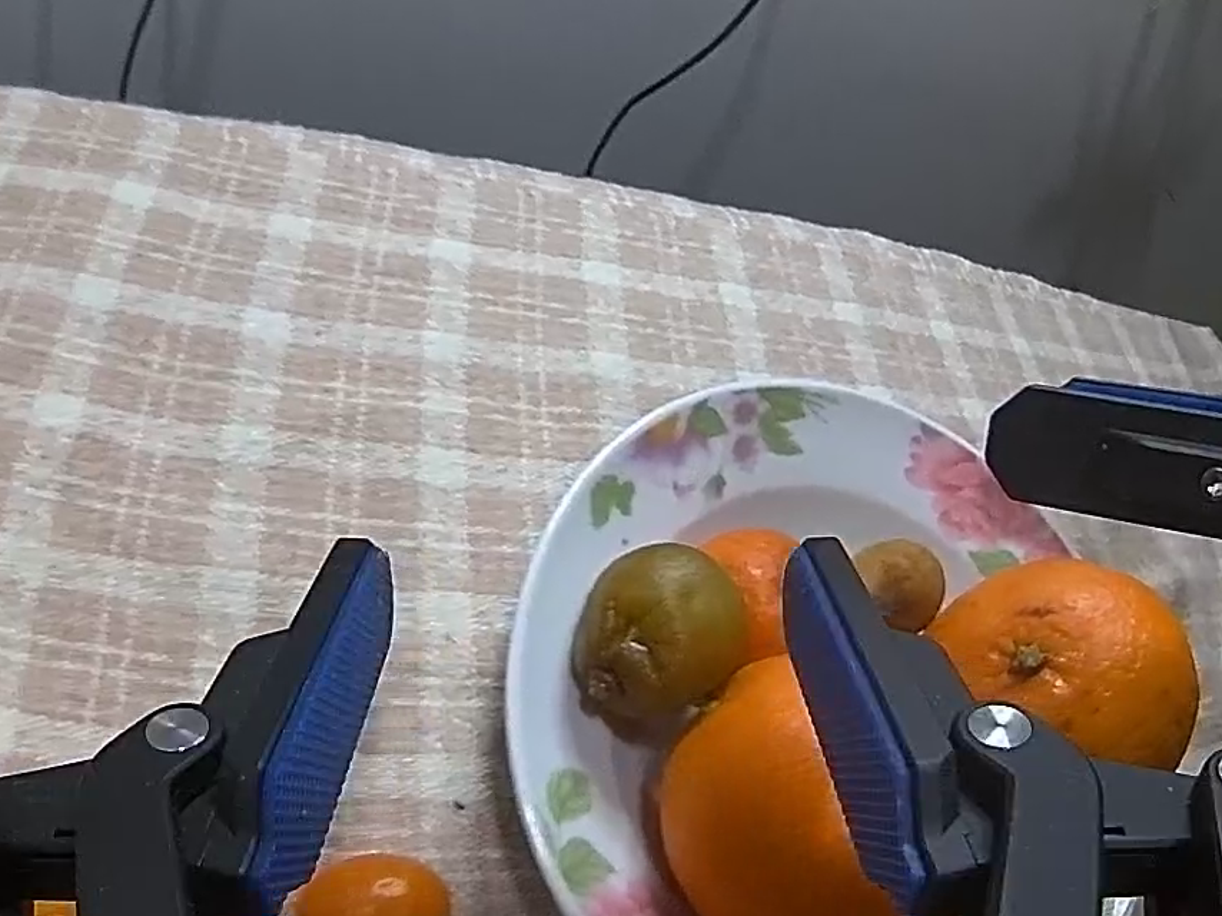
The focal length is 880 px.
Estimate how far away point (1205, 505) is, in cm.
10.5
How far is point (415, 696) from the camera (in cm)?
17.5
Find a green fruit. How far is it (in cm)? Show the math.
Pixel: (664, 621)
Opposite edges: (575, 632), (746, 632)
Size in the image = 746 - 575 = 171 px
Actual size ~ 3.2 cm
Distance = focal length * actual size / size in the image = 880 * 3.2 / 171 = 16.5 cm
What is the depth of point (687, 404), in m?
0.210
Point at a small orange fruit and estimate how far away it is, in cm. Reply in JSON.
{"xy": [371, 913], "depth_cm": 12.5}
